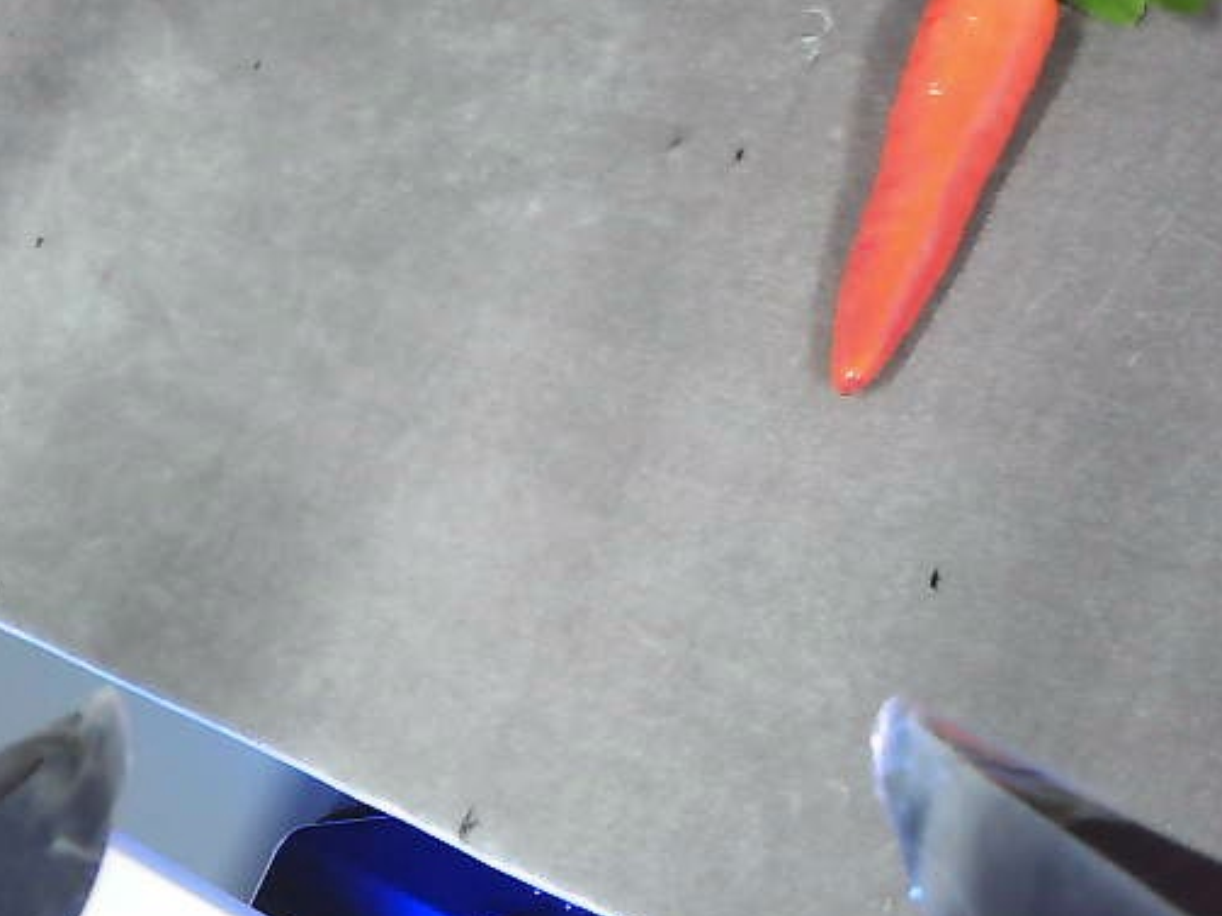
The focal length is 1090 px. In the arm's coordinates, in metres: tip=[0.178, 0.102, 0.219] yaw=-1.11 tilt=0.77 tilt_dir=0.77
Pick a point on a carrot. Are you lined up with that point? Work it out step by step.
Carrot: at (941, 159)
Spot straight below the gripper: (701, 849)
Gap right in the image ≈ 0.087 m
Gap up in the image ≈ 0.202 m
Image right, in the arm's axes = (cos(yaw), sin(yaw)) = (cos(-1.11), sin(-1.11)) = (0.445, -0.896)
Image up, in the arm's axes = (-sin(yaw), cos(yaw)) = (0.896, 0.445)
Move = gap right × image right + gap up × image up = 0.087 × (0.445, -0.896) + 0.202 × (0.896, 0.445) = (0.220, 0.012) m
New position = tip + move = (0.178, 0.102) + (0.220, 0.012) = (0.398, 0.114) m
Distance to move = √(0.220² + 0.012²) = 0.220 m
Lined up (within 0.02 m)? 0.220 ≥ 0.02, so no
